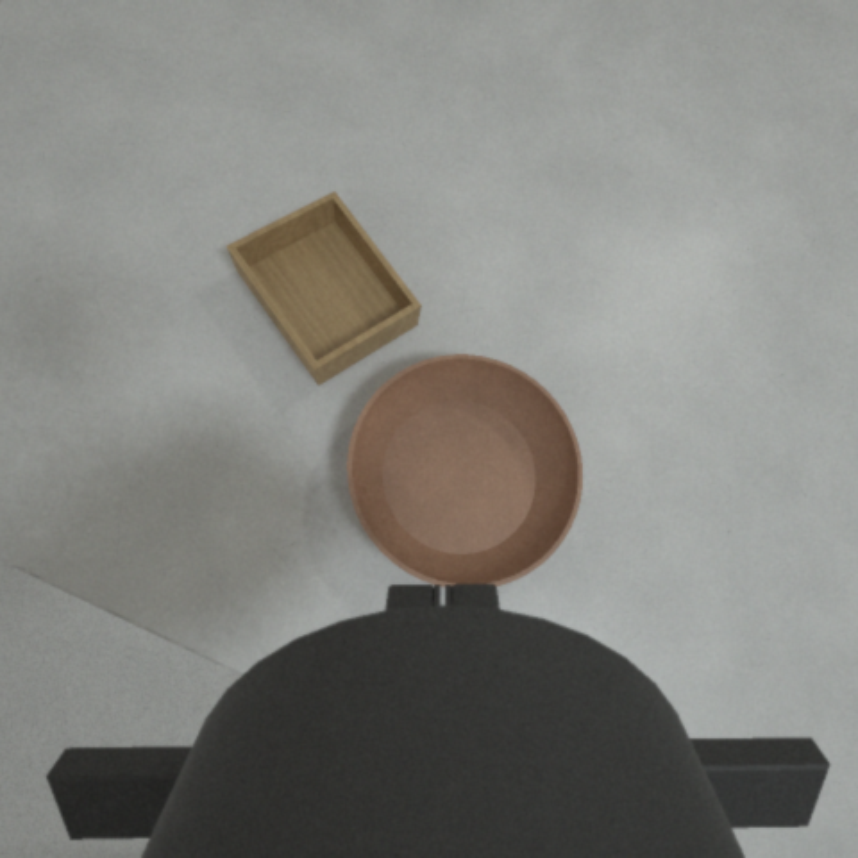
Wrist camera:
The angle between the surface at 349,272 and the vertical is 90 deg.
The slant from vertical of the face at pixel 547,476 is 40 deg.
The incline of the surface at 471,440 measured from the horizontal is 0 deg.
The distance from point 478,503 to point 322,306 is 14.7 centimeters.
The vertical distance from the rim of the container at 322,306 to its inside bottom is 2.2 centimeters.
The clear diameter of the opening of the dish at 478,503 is 12.0 centimeters.
